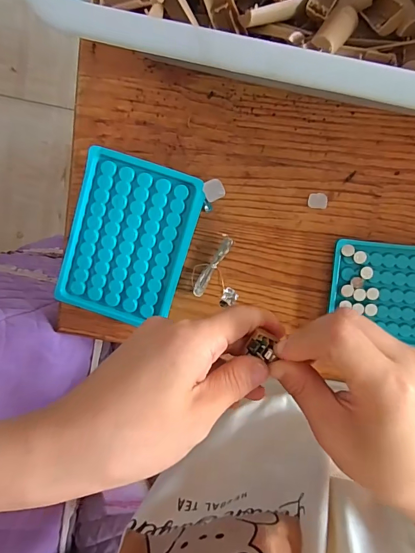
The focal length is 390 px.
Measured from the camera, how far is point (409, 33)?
0.255 meters

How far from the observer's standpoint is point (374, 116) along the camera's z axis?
1.083 feet

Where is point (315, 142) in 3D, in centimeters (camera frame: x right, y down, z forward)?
(9.9, -12.1, 34.1)

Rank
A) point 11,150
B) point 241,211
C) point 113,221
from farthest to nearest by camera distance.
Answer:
point 11,150 → point 241,211 → point 113,221

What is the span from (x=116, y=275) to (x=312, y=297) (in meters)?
0.179

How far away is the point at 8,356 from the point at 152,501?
180 millimetres

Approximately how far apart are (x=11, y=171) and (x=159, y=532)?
0.963 meters

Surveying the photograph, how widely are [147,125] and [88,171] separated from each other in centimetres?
8.1

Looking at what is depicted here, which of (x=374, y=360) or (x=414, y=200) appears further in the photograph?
(x=414, y=200)

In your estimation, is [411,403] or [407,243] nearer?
[411,403]

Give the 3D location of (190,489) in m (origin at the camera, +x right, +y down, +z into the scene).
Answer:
(-0.011, 0.154, 0.280)

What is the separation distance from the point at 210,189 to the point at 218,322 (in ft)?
0.642

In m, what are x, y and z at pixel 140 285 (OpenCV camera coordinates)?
(-0.055, 0.008, 0.331)

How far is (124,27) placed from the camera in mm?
242

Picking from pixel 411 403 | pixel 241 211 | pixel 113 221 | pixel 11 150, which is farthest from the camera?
pixel 11 150

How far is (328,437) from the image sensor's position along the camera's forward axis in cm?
19.3

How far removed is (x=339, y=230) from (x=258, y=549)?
0.256 m

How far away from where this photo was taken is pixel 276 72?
0.735 ft

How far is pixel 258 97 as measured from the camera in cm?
34.4

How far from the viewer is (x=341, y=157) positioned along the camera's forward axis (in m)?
0.339

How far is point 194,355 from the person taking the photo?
177mm

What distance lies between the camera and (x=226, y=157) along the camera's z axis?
35.6cm

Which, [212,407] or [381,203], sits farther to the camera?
[381,203]
